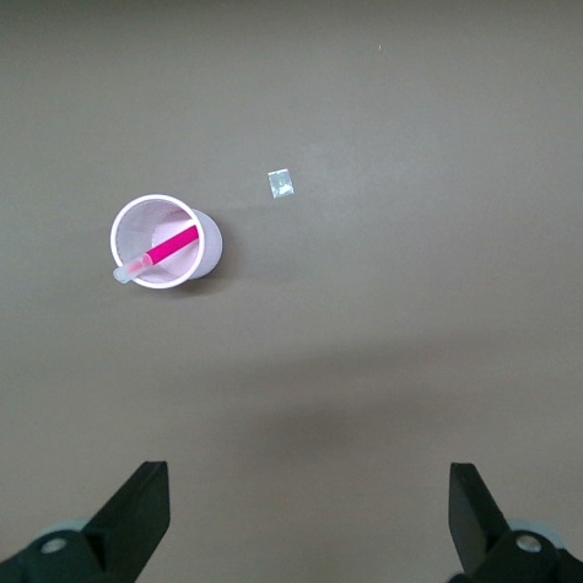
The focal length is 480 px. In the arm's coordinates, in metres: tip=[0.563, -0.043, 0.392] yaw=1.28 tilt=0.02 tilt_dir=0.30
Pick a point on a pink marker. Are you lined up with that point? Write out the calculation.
Pink marker: at (131, 269)
Spot straight below the gripper: (328, 311)
Gap right in the picture ~ -0.184 m
Gap up in the picture ~ 0.058 m
Picture right, in the arm's axes = (cos(yaw), sin(yaw)) = (cos(1.28), sin(1.28)) = (0.287, 0.958)
Picture up, in the arm's axes = (-sin(yaw), cos(yaw)) = (-0.958, 0.287)
Move = gap right * picture right + gap up * picture up = -0.184 * (0.287, 0.958) + 0.058 * (-0.958, 0.287) = (-0.108, -0.160) m
New position = tip + move = (0.563, -0.043) + (-0.108, -0.160) = (0.455, -0.203) m
Distance to move = sqrt((-0.108)**2 + (-0.160)**2) = 0.193 m
Lined up (within 0.02 m)? 0.193 >= 0.02, so no
